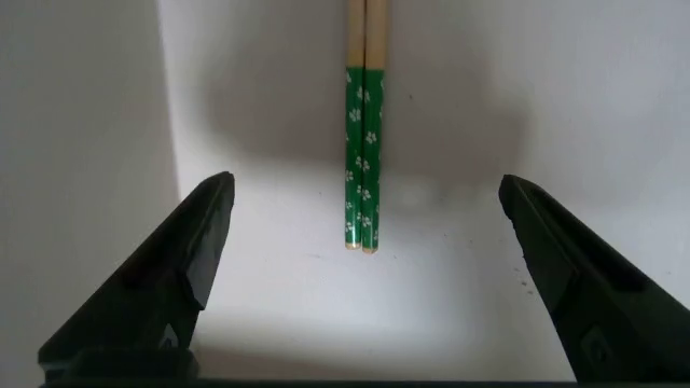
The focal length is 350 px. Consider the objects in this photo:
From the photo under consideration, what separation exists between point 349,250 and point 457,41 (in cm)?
11.0

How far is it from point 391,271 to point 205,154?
11.1 centimetres

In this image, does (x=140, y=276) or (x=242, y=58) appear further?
(x=242, y=58)

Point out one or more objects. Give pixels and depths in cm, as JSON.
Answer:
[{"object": "chopsticks", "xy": [361, 162], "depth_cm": 16.3}]

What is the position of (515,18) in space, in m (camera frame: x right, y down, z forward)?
(0.071, -0.072, 0.145)

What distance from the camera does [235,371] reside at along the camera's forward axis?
20.9 cm

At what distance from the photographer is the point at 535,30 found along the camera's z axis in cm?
14.6

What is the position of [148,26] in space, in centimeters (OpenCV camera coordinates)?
(-8.3, -7.0, 14.8)

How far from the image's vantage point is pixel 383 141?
6.57 inches

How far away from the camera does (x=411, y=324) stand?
0.19 metres

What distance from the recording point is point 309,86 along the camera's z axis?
16.3 centimetres

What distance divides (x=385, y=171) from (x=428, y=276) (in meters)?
0.06

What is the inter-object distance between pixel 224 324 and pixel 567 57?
0.21 m

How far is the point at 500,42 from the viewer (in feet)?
0.49

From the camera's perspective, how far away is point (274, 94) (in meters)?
0.17

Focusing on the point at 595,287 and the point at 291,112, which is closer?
the point at 595,287

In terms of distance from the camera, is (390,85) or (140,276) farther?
(390,85)

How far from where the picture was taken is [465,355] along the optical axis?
0.634 feet
